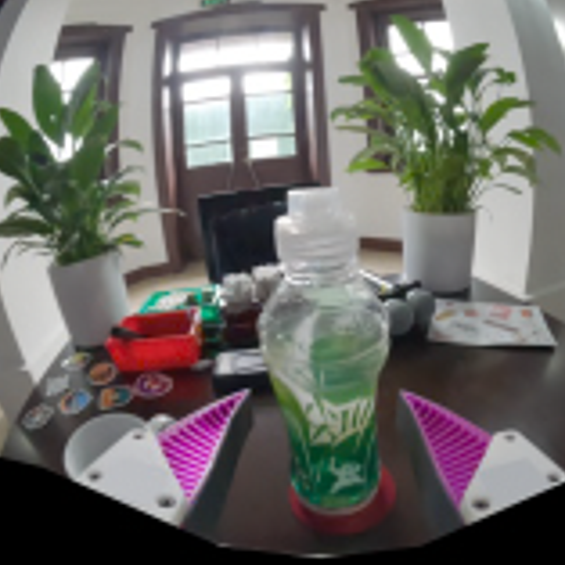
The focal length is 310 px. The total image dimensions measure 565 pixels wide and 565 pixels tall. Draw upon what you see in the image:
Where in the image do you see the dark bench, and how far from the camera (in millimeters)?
(530,412), 235 millimeters

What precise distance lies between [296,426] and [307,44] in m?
3.74

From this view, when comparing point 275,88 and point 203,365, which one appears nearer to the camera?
point 203,365

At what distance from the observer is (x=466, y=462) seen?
0.245ft

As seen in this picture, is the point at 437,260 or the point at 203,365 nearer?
the point at 203,365

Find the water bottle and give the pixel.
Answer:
[325, 368]

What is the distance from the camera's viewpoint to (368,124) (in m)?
2.96

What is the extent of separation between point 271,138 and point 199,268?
167.8cm

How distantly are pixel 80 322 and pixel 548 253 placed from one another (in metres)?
1.54

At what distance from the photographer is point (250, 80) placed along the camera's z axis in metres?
3.08

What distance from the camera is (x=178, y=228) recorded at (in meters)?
3.46

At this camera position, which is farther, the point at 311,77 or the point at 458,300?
the point at 311,77

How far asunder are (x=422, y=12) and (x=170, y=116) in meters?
3.09

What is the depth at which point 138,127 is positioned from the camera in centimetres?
278.0

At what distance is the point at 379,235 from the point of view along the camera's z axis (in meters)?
3.30

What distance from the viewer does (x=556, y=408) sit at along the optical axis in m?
0.22

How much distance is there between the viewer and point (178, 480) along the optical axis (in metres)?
0.08

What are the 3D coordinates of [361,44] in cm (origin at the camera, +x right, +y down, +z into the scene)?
(76.8, -257.7, 260.1)

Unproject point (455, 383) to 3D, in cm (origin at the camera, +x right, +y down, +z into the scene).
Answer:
(20.0, 12.2, 31.7)
